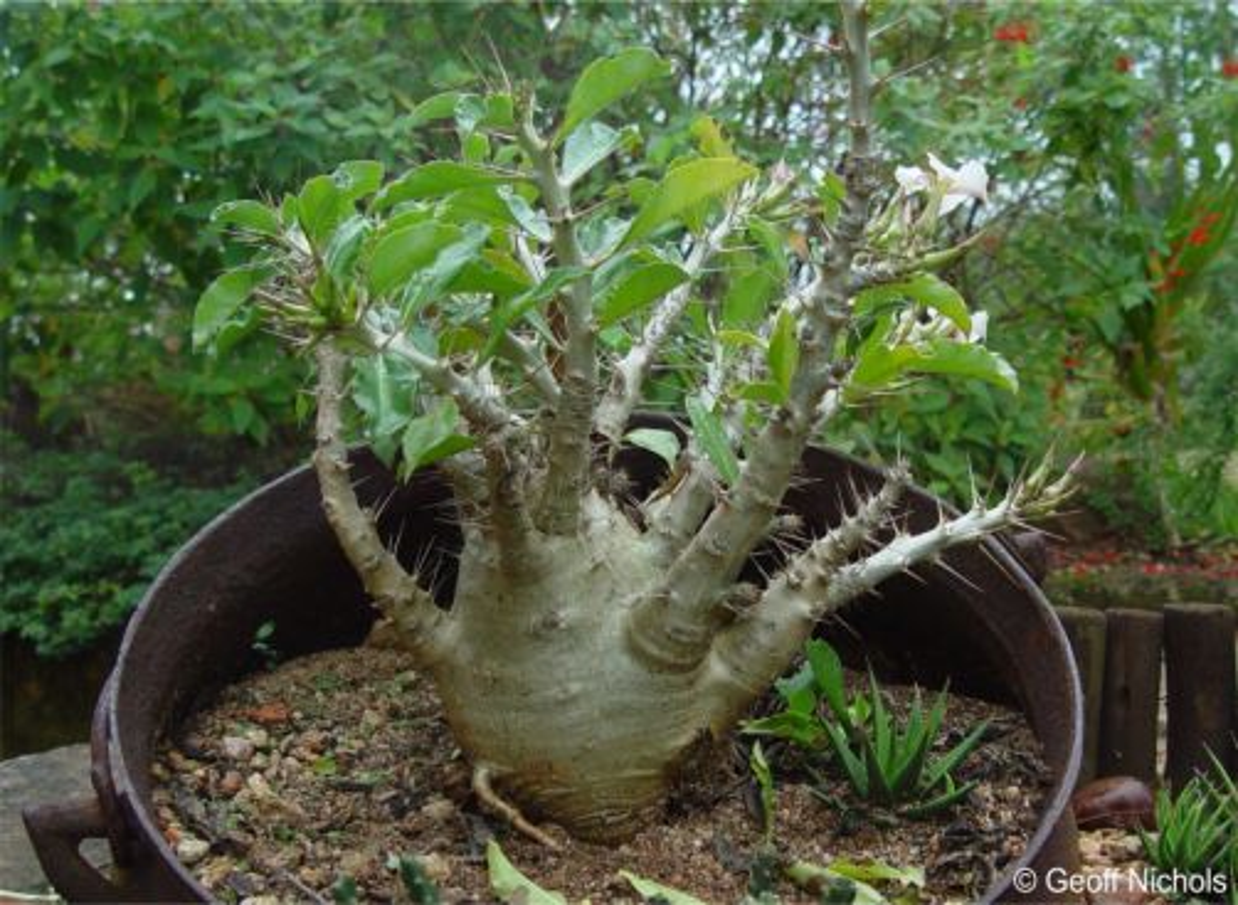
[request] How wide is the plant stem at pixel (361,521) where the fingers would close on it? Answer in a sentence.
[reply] The span of the plant stem at pixel (361,521) from edge to edge is 0.022m.
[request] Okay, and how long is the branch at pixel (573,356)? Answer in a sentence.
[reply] The length of the branch at pixel (573,356) is about 0.213m.
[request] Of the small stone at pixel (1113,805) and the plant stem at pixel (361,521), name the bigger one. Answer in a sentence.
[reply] Size-wise, of the small stone at pixel (1113,805) and the plant stem at pixel (361,521), the bigger one is the plant stem.
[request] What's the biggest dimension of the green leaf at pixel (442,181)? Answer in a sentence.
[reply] End to end, the green leaf at pixel (442,181) spans about 0.070m.
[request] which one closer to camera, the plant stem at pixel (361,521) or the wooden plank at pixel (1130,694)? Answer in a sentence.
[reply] From the camera's viewpoint, the closer of the plant stem at pixel (361,521) and the wooden plank at pixel (1130,694) is the plant stem.
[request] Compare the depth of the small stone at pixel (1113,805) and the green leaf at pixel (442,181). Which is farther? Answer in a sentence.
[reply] Looking at the small stone at pixel (1113,805) and the green leaf at pixel (442,181), the one further back is the small stone.
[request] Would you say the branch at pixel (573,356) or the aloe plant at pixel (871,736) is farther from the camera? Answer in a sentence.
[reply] Of the branch at pixel (573,356) and the aloe plant at pixel (871,736), the more distant from the viewpoint is the aloe plant.
